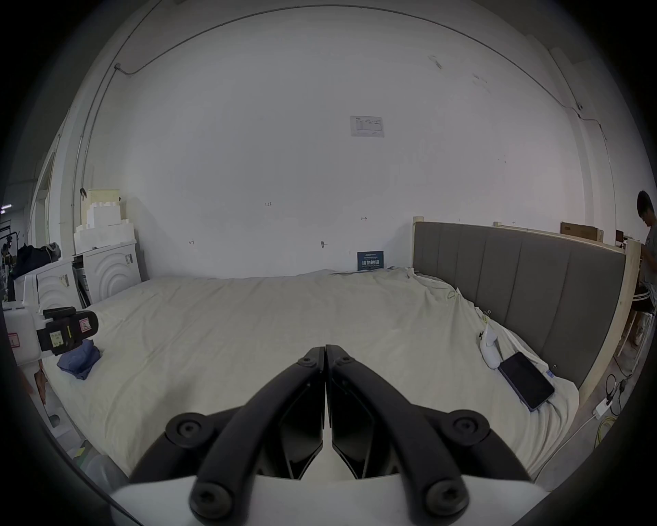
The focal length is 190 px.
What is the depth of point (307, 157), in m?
1.11
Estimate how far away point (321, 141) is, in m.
1.09
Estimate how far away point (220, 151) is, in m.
1.07
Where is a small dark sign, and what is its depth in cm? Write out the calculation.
Pixel: (368, 260)
Endpoints: (358, 261), (383, 260)
Size in the image = √((383 - 358)² + (261 - 260)²) = 25 px
Real size ≈ 17.2 cm
Depth = focal length × real size / size in the image = 190 × 17.2 / 25 = 130.7 cm
